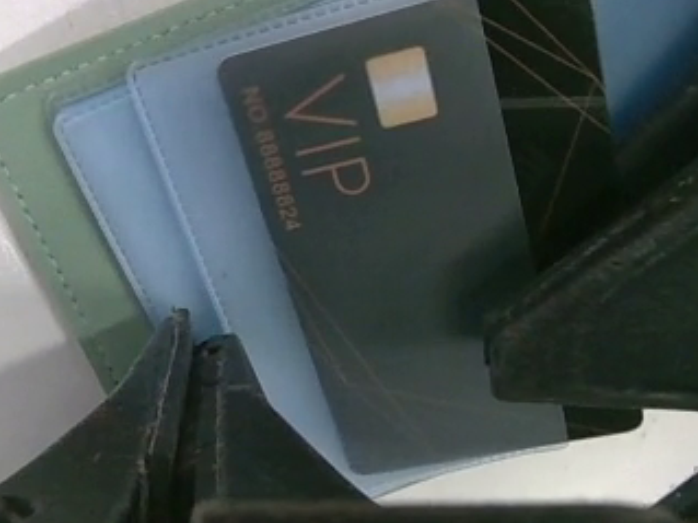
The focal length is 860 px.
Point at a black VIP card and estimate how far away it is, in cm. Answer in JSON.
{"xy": [416, 198], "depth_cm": 13.1}
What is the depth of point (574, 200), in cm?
13.0
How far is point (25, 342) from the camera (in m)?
0.147
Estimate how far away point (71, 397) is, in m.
0.152
